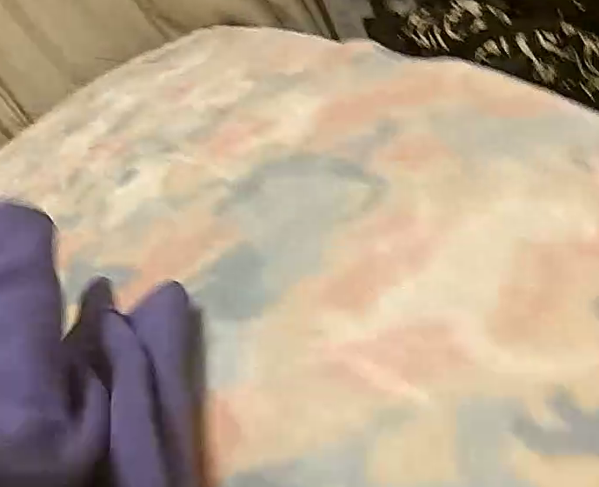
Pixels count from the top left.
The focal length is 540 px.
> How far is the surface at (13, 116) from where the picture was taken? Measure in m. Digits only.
1.31
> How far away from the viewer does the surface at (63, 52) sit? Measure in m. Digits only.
1.30
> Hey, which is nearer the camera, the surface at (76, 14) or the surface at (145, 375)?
surface at (145, 375)
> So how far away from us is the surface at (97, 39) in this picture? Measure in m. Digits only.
1.33
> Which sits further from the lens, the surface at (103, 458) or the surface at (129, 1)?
surface at (129, 1)
